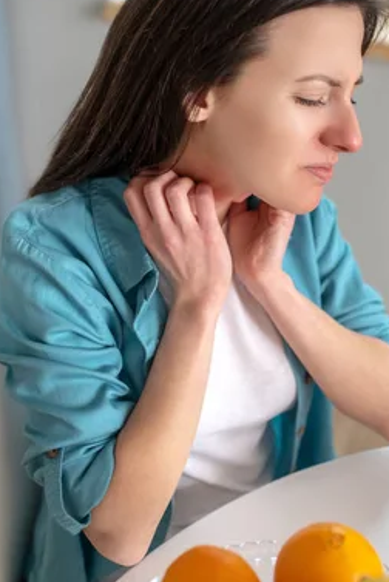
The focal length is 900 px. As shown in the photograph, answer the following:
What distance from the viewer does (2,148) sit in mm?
2413

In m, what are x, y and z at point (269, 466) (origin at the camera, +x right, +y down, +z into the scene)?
(0.09, 0.22, 1.12)

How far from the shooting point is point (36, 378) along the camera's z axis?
847 mm

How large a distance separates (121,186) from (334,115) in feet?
0.79

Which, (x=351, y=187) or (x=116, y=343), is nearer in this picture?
(x=116, y=343)

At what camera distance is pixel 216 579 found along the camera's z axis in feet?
1.86

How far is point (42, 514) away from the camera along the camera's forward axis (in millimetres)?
1015

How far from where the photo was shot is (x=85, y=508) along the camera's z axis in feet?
2.71

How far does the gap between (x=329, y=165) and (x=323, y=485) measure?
326 mm

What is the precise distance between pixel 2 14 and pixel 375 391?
5.52 ft

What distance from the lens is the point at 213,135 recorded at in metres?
0.92

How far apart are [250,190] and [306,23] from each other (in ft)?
0.60

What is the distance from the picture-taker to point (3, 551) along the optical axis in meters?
1.04

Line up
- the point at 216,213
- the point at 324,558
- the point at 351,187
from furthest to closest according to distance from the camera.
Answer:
the point at 351,187 > the point at 216,213 > the point at 324,558

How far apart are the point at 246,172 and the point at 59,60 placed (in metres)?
1.55

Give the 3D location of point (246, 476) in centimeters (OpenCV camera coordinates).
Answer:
(6, 23, 110)

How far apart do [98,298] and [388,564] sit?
1.23ft

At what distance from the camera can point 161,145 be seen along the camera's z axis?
0.95m

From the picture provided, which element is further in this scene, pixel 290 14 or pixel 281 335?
pixel 281 335

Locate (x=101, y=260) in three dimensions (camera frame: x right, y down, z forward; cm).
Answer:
(-10, -3, 93)

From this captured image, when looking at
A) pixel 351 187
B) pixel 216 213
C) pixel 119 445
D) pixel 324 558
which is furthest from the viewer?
pixel 351 187

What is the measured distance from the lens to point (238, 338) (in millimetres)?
1040

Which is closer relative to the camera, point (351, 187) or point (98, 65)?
point (98, 65)
